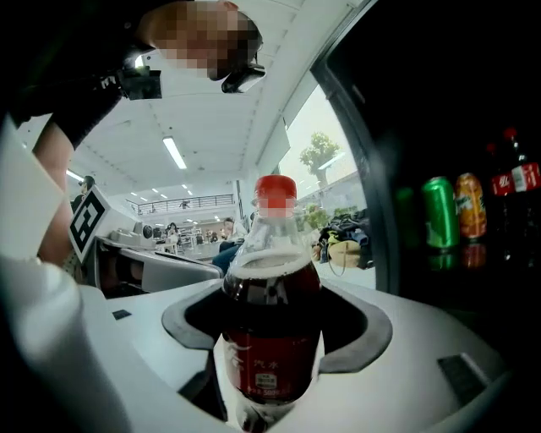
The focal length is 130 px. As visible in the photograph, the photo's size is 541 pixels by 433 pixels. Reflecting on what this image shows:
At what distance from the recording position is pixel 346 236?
0.788m

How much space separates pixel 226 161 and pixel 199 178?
1.012 metres

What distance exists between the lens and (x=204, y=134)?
6.807 ft

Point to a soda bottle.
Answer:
(271,313)

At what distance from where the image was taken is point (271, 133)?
2094 millimetres

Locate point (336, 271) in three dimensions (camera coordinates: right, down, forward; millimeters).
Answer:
(481, 399, 831)

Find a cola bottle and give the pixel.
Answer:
[518,183]

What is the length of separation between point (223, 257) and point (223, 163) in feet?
8.871

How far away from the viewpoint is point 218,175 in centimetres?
352.3

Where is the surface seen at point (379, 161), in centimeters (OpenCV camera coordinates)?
(75.9, -38.9, 68.5)

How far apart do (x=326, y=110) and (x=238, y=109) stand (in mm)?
1506

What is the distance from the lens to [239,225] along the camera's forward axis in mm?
2370

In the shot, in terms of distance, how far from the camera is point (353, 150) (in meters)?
0.821

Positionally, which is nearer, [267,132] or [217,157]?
[267,132]

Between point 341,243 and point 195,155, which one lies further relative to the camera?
point 195,155

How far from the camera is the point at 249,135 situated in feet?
7.901

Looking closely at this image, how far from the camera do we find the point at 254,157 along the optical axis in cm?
288.7

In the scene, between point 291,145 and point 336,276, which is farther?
point 291,145

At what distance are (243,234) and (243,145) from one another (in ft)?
6.689
